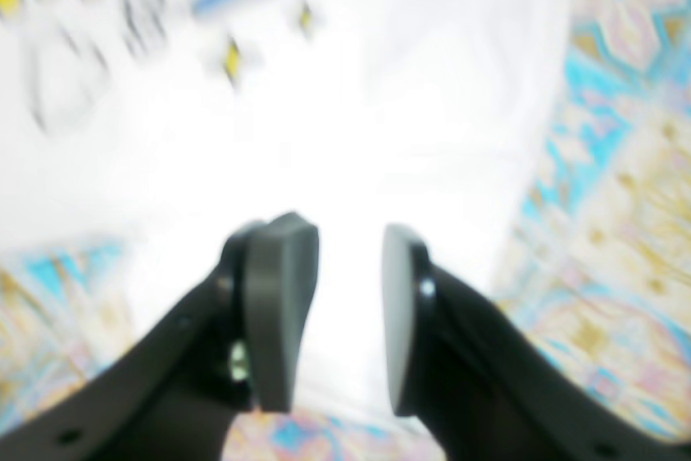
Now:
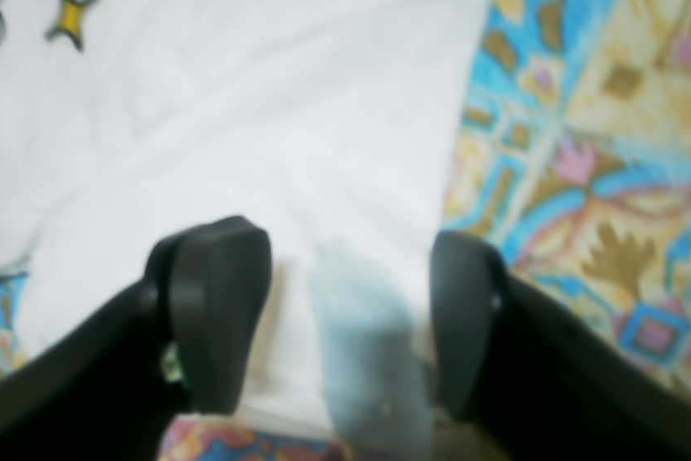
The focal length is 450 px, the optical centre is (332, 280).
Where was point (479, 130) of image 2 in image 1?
[520, 241]
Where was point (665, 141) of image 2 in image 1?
[620, 277]
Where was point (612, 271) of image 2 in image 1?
[586, 344]
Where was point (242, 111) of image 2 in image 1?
[362, 180]
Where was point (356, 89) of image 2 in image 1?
[447, 193]
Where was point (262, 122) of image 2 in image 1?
[376, 192]
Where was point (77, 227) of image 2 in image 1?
[190, 219]
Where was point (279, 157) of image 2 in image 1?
[384, 218]
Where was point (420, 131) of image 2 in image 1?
[485, 231]
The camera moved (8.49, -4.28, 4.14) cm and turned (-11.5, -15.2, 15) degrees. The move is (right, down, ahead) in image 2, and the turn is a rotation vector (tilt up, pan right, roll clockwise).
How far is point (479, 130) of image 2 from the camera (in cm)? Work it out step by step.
Same point in image 1: (520, 241)
Lens distortion: small
Without the rotation = (520, 241) rotated by (11.5, 15.2, -15) degrees = (662, 55)
Shift in x = 662 - 479 = 183 px
Pixels from centre = 662 - 332 = 330 px
Depth = (focal length * move right - pixels from centre * move ahead) / shift = (450 * 8.49 - 330 * 4.14) / 183 = (3820.5 - 1366.2) / 183 = 2454.3 / 183 = 13.4 cm
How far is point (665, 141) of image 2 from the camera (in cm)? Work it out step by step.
Same point in image 1: (620, 277)
Lens distortion: small
Without the rotation = (620, 277) rotated by (11.5, 15.2, -15) degrees = (819, 55)
Shift in x = 819 - 665 = 154 px
Pixels from centre = 819 - 332 = 487 px
Depth = (focal length * move right - pixels from centre * move ahead) / shift = (450 * 8.49 - 487 * 4.14) / 154 = (3820.5 - 2016.18) / 154 = 1804.32 / 154 = 11.7 cm
